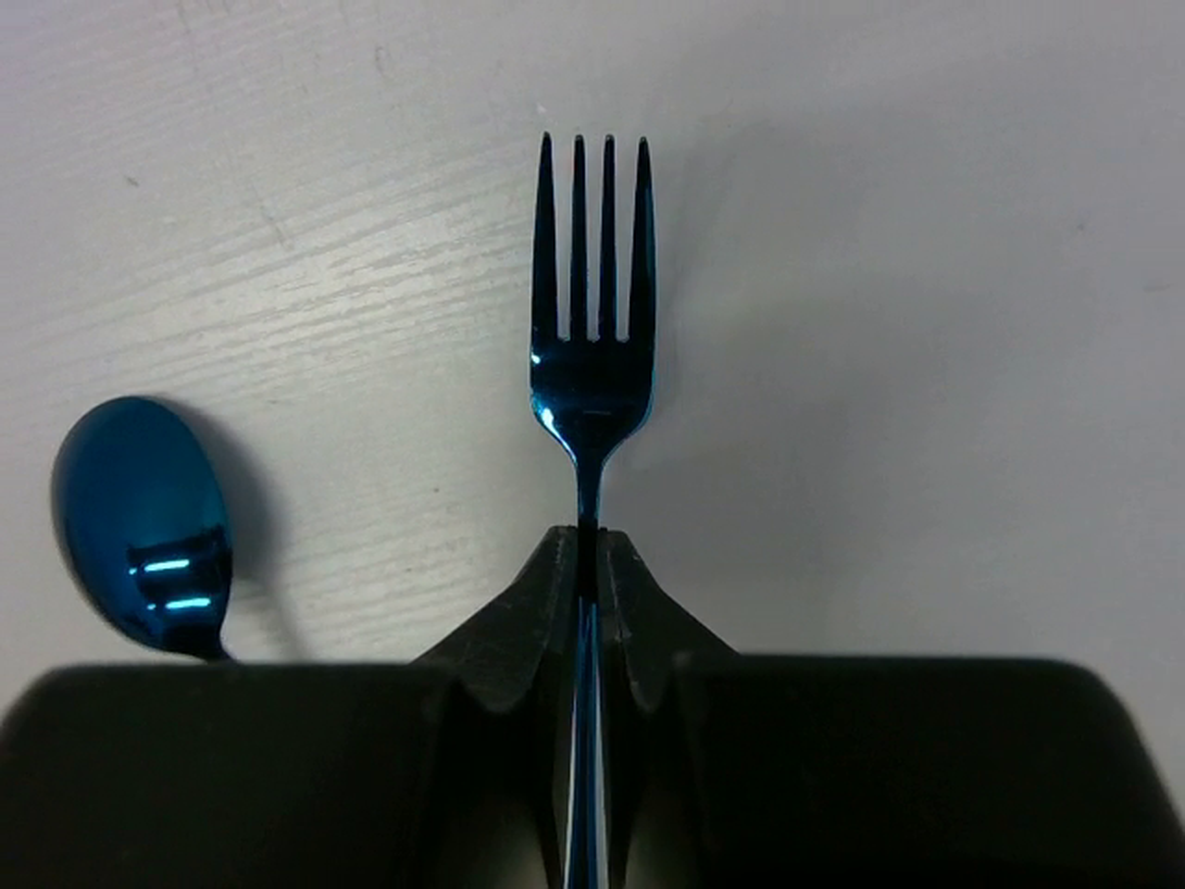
the blue spoon measured width (centimetres): 4
the blue fork located at [593, 354] to the blue spoon located at [139, 528] dist (centimetres): 10
the blue fork range from camera (centimetres): 14
